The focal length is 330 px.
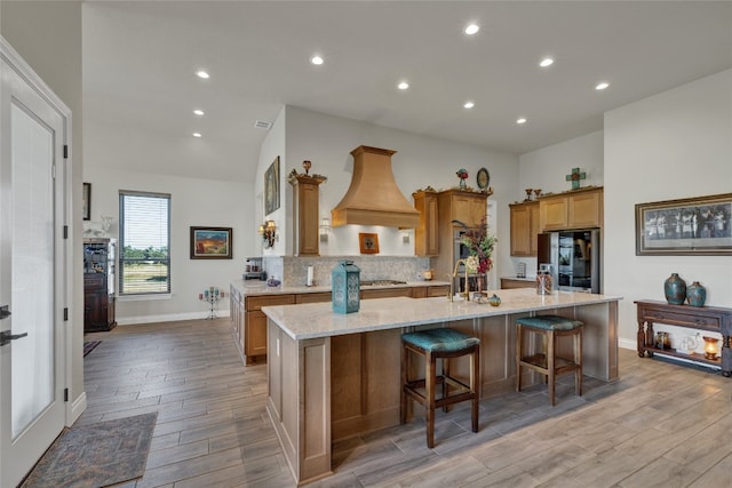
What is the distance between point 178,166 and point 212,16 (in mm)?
4348

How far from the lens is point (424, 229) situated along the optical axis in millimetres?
5715

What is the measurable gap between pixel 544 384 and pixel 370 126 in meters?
4.41

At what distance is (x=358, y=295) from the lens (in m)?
2.61

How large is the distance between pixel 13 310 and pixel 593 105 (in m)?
6.62

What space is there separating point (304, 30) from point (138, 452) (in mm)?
3764

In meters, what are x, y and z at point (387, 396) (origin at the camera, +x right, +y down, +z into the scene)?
(0.17, 1.23, 2.64)

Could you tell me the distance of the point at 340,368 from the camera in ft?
8.09

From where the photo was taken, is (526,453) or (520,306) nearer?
(526,453)

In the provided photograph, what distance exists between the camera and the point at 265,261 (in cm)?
614

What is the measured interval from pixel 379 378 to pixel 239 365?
230 centimetres

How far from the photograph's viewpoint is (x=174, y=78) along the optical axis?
4012mm

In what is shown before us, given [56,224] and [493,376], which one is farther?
[493,376]

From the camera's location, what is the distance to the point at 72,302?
2.71m

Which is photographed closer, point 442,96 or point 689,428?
point 689,428

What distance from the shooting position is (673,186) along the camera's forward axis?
4277mm

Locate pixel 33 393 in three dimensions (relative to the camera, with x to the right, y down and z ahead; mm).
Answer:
(-2233, 1007, 2195)

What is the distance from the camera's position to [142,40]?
10.7 ft

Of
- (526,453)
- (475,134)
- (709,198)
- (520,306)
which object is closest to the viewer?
(526,453)

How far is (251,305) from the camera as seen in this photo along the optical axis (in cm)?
414

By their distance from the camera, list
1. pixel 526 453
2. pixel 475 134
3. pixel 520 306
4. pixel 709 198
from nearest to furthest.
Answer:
1. pixel 526 453
2. pixel 520 306
3. pixel 709 198
4. pixel 475 134

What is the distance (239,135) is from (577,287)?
20.9 feet

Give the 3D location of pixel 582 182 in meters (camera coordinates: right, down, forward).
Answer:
(3.96, -1.13, 5.97)
